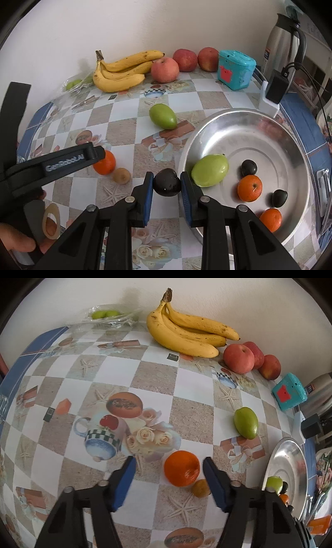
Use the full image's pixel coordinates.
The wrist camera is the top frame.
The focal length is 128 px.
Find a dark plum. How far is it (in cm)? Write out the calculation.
Location: (167, 182)
Edge pixels: (159, 171), (173, 196)
Size in the image = sqrt((173 - 159)^2 + (196 - 171)^2) = 29 px
Physical size ≈ 2.6 cm
Distance from the camera = focal length * physical size / size in the image = 128 * 2.6 / 29 = 11.5 cm
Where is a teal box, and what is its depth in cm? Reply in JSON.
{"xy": [235, 69], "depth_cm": 22.0}
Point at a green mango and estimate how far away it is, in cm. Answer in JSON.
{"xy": [210, 170], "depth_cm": 14.5}
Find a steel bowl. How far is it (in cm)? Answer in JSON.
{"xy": [273, 152], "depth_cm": 17.1}
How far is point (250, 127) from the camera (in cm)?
19.6
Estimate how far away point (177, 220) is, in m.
0.148
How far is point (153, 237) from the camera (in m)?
0.138
